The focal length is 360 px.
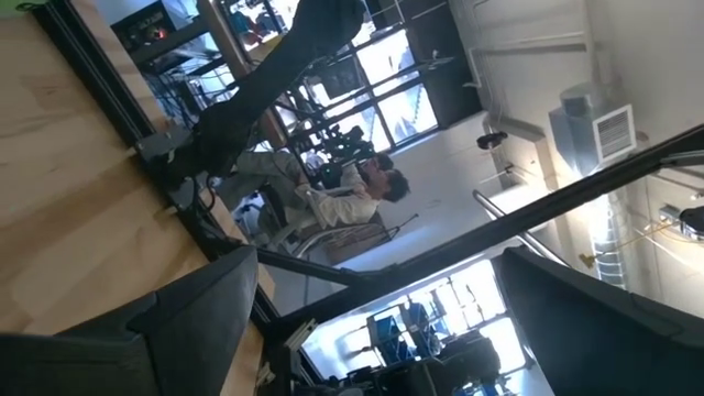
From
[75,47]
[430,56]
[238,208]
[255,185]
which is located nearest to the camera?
[75,47]

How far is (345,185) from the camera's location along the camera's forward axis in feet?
7.919

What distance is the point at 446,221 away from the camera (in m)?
4.474

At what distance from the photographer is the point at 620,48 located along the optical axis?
90.91 inches

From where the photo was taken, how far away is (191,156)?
0.569m

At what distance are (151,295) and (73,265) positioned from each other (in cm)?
39.4

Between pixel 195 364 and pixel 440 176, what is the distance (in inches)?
178.04

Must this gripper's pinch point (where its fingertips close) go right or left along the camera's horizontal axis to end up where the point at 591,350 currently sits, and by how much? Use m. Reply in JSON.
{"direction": "right", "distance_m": 0.039}

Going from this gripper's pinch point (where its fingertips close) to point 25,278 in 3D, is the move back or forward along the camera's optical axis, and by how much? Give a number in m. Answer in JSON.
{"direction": "forward", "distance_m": 0.209}

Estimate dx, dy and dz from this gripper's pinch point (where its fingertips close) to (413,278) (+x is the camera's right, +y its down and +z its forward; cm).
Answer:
(10.1, 12.8, 56.6)

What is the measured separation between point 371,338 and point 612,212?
2.930 meters

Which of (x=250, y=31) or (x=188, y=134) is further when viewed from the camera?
(x=250, y=31)

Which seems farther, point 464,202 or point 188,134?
point 464,202

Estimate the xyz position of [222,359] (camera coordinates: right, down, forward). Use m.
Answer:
(-0.031, 0.037, 0.083)

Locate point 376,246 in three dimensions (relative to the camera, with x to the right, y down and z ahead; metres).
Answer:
(0.278, 0.564, 4.427)

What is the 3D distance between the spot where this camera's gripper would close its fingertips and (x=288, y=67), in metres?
0.445

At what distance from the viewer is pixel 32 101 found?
41.2cm

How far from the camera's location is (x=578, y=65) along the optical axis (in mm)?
2728

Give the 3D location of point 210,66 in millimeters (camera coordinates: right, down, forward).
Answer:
(-1072, -1007, 2645)

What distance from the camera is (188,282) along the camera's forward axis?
7.8cm

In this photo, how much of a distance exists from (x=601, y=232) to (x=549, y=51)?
5.171 ft

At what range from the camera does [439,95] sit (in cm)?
432.6

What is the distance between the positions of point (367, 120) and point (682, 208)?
2946 mm

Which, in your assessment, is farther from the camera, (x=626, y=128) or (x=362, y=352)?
(x=362, y=352)

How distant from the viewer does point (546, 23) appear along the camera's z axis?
9.418 feet

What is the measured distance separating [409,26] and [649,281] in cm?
345.8

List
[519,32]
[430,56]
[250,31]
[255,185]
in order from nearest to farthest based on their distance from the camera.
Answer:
[250,31]
[255,185]
[519,32]
[430,56]
